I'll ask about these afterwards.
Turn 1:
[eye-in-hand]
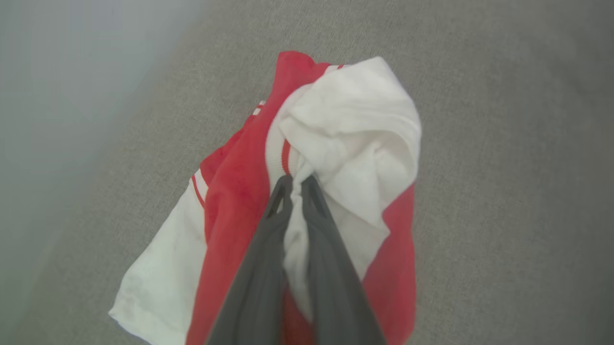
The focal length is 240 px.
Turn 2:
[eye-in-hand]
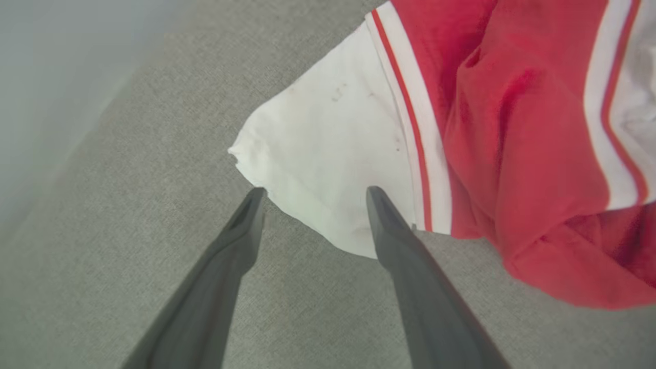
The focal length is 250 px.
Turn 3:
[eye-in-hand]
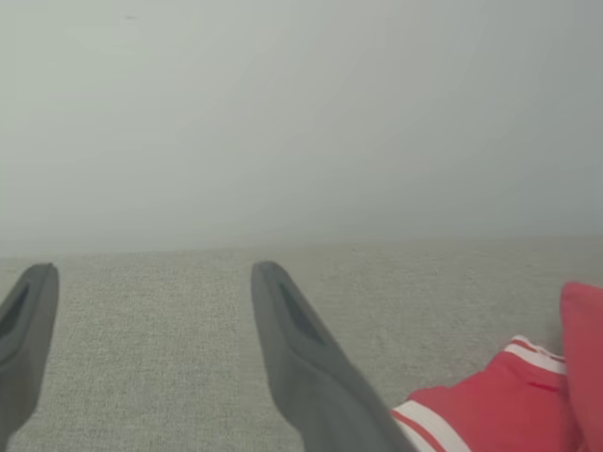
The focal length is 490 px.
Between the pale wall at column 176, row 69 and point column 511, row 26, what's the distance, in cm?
32.2
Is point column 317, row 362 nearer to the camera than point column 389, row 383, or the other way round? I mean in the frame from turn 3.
point column 317, row 362
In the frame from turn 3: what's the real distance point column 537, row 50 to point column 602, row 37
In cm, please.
6.0
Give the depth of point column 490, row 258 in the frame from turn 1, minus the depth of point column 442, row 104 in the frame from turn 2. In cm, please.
3.5
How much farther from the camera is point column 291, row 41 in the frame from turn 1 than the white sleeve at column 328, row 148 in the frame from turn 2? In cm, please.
9.6
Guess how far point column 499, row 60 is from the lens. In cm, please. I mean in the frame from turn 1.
23.4
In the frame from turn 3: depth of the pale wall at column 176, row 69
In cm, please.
48.8
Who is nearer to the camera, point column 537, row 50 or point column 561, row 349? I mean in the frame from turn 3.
point column 561, row 349
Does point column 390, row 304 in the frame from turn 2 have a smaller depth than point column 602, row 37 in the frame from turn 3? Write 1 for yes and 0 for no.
1
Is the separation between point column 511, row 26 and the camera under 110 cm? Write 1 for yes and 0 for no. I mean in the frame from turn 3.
1
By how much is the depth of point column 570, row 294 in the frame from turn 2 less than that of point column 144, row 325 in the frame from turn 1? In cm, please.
9.4
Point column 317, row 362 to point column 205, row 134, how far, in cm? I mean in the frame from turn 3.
47.0
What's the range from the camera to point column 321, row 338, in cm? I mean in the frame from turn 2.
15.7
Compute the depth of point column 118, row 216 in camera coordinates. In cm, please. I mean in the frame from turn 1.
21.9
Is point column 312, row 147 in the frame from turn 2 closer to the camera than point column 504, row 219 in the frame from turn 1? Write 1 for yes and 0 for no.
1
